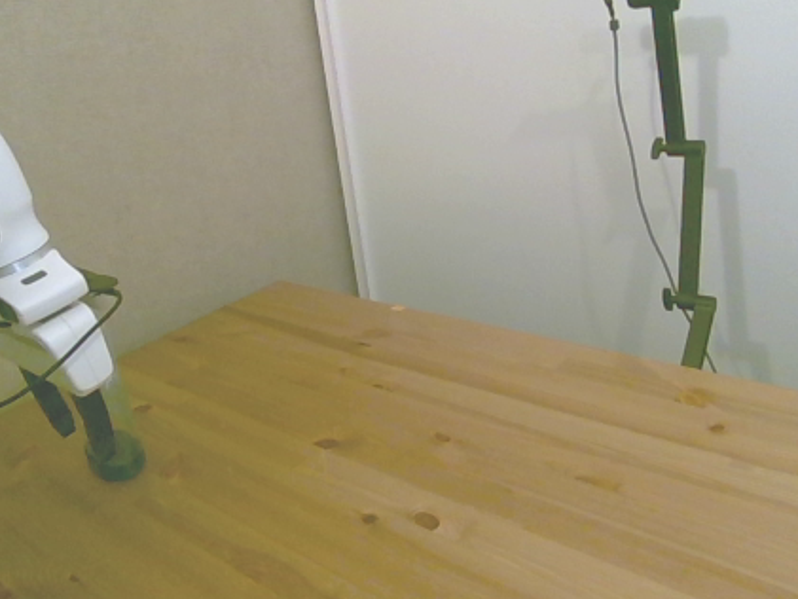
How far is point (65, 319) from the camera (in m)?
0.651
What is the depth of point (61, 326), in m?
0.647
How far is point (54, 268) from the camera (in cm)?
67.4
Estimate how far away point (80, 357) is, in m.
0.654
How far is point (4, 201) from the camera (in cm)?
65.1
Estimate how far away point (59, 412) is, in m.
0.785
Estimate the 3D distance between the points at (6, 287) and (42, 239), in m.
0.056
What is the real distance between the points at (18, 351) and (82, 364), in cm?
12.0
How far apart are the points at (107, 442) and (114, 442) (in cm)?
0.9
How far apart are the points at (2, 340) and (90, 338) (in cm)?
15.2
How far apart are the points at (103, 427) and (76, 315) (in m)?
0.136
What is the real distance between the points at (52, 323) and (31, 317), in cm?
1.9
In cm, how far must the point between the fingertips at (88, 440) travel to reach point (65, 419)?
4.3
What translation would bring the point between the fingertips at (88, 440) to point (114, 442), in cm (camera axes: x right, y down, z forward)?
3.8, -0.8, -3.0
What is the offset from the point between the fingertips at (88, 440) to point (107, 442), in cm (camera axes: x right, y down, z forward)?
3.4, -1.0, -3.7
